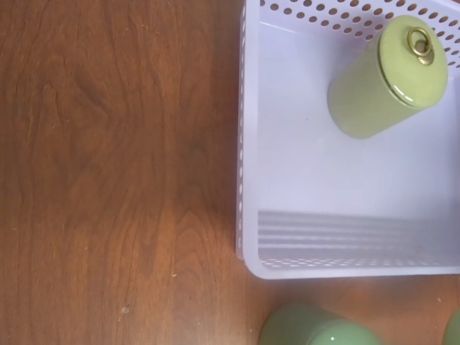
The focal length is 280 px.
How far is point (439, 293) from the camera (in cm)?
34.0
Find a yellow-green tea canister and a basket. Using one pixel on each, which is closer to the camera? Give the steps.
Yellow-green tea canister: pixel (392, 81), depth ≈ 24.2 cm
Basket: pixel (404, 202), depth ≈ 33.6 cm
Compare the depths: 24.2 < 33.6
Closer to the camera: yellow-green tea canister
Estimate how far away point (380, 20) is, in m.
0.306
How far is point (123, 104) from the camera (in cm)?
24.5
